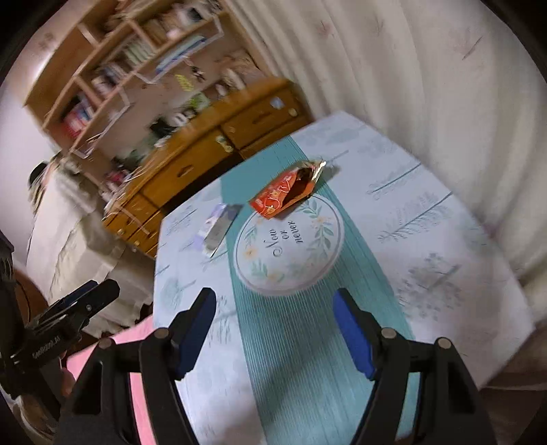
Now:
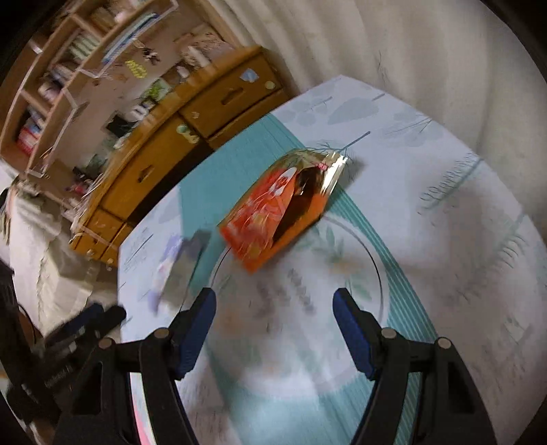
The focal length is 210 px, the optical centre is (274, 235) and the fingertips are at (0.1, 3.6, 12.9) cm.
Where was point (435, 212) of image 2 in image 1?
[378, 193]
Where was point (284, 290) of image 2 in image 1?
[286, 231]
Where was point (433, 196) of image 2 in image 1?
[379, 184]
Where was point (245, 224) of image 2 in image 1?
[266, 197]
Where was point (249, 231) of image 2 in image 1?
[269, 200]
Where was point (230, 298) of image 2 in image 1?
[253, 238]
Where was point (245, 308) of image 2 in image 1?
[261, 242]
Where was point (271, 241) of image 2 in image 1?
[281, 204]
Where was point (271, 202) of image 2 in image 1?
[283, 184]
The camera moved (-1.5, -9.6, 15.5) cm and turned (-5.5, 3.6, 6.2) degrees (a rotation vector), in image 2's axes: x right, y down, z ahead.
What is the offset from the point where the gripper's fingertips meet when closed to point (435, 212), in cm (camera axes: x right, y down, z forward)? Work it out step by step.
In image 1: (378, 193)
Lens distortion: too large to triangulate
Depth ≈ 16.1 cm
Right of the camera ≈ 15.9 cm
Down from the camera ≈ -2.3 cm
Offset = (right, down, depth) - fingertips = (15.9, -2.3, 16.1) - (0.1, 3.6, 12.9) = (15.8, -5.9, 3.2) cm
Between the fingers? no
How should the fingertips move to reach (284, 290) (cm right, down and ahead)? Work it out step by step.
In image 1: (286, 231)
Lens distortion: small
Without the rotation = (286, 231) rotated by (5.5, -3.6, -6.2) degrees = (271, 210)
Shift in y = 210 - 290 = -80 px
Pixels from centre = 210 - 235 = -25 px
Depth = (focal length × move down - pixels from centre × move ahead) / shift = (210 × (-9.6) - (-25) × 15.5) / (-80) = (-2016 - (-387.5)) / (-80) = -1628.5 / (-80) = 20.4 cm
Right of the camera ≈ 1.1 cm
Down from the camera ≈ 5.5 cm
Offset = (right, down, depth) - fingertips = (1.1, 5.5, 20.4) - (0.1, 3.6, 12.9) = (1.0, 1.9, 7.5) cm
Between the fingers? no
